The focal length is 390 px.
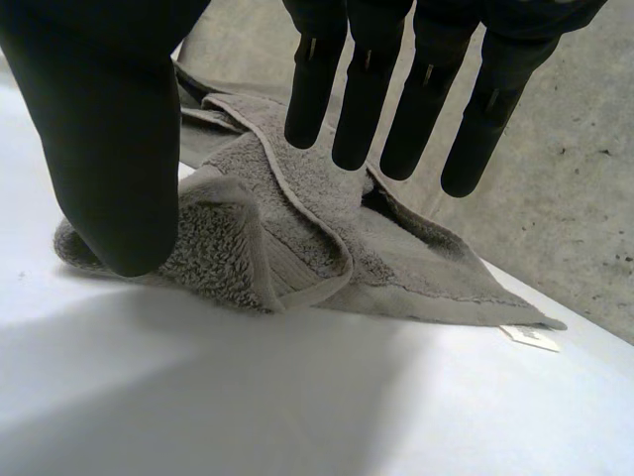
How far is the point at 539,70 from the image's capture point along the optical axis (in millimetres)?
446

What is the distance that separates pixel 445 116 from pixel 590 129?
6.29 inches

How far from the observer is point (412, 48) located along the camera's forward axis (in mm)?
519

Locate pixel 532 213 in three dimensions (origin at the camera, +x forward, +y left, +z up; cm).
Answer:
(45.6, -25.7, 2.5)

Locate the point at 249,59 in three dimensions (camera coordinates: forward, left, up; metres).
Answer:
(0.671, 0.111, 0.302)

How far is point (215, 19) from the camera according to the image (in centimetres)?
71.0

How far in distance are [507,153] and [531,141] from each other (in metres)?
0.03

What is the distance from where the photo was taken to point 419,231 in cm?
34.7

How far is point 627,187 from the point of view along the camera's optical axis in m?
0.41

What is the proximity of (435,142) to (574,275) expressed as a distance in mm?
227

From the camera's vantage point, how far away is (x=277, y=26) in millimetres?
637

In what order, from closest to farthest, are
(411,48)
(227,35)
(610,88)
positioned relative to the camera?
(610,88), (411,48), (227,35)

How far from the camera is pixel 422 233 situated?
1.138ft

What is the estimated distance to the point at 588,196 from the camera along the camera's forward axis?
427mm

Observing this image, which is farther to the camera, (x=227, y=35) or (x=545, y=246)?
(x=227, y=35)

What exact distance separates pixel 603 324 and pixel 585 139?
0.20 m

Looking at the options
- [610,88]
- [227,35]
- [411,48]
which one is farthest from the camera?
[227,35]

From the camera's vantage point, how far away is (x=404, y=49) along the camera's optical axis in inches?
20.72

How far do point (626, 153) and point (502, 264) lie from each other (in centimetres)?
17.1

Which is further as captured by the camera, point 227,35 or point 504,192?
point 227,35

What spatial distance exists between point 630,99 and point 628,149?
2.02 inches

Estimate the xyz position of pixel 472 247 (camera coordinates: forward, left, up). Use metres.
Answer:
(0.493, -0.201, -0.016)

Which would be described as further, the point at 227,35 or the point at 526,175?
the point at 227,35
